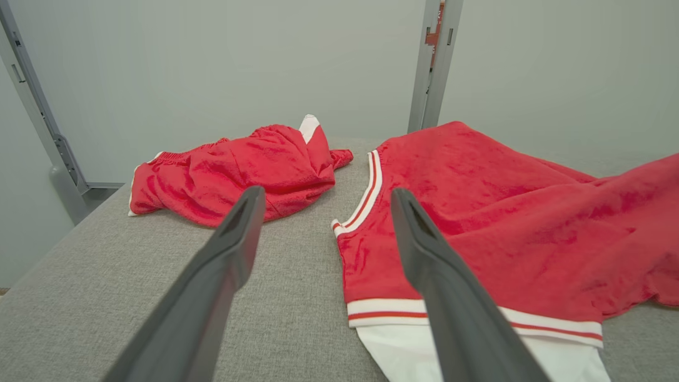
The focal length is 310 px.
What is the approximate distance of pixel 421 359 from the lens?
0.185 meters

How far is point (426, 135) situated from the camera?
0.376 metres

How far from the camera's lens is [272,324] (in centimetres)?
20.9

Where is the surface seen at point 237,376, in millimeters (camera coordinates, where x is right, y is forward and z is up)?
(-62, 183, -113)

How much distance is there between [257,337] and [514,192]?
10.12 inches

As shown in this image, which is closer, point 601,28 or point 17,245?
point 17,245

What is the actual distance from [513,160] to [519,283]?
147 mm

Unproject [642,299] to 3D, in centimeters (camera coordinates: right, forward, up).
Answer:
(21.3, 22.0, -7.6)

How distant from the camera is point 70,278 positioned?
0.237 meters

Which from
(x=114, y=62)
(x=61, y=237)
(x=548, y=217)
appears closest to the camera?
(x=548, y=217)

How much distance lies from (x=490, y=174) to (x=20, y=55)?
1.036m

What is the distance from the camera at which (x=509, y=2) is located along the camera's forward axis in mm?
635

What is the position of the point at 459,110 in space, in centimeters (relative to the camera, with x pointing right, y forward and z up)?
(29.5, 76.5, 19.8)

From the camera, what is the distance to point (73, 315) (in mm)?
207

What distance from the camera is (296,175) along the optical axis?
0.984 ft

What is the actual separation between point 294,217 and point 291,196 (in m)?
0.021

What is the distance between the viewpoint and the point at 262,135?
1.194 feet

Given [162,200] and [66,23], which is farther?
[66,23]

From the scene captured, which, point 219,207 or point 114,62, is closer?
point 219,207

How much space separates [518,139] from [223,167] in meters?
0.763

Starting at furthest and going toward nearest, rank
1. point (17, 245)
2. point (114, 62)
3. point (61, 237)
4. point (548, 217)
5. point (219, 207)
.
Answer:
point (114, 62), point (61, 237), point (17, 245), point (219, 207), point (548, 217)

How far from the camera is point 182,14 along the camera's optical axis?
63.6 centimetres

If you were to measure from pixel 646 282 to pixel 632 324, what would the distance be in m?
0.033
